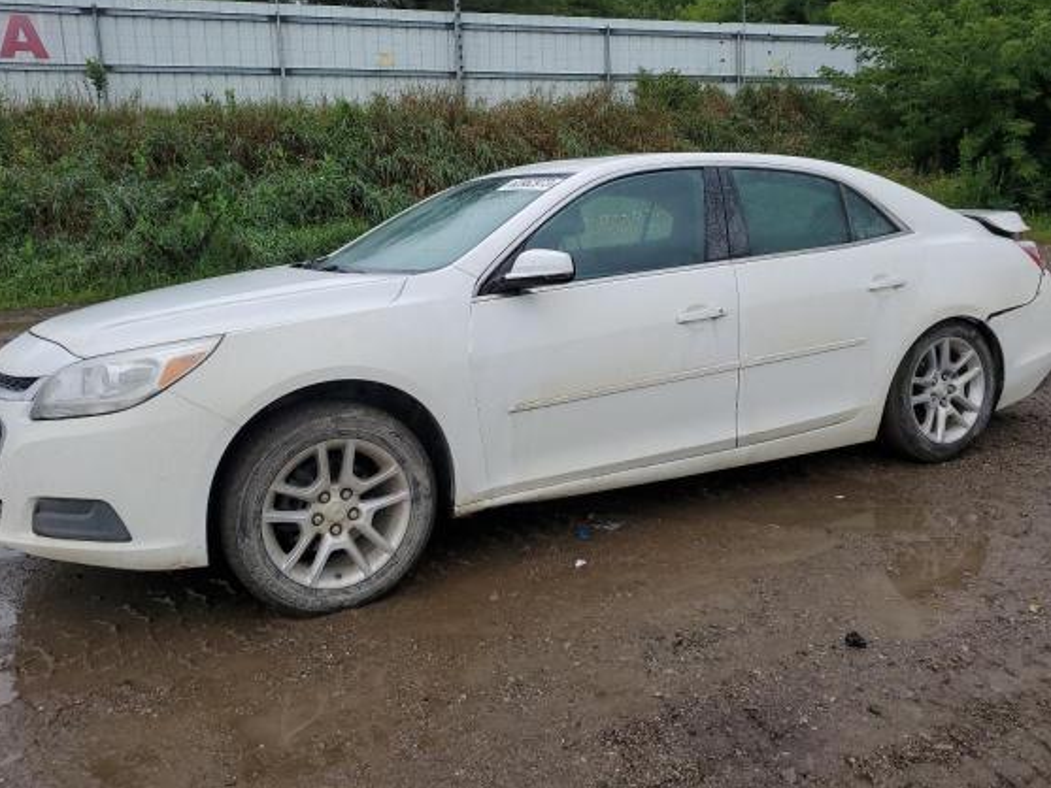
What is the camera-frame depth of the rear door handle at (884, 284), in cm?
462.5
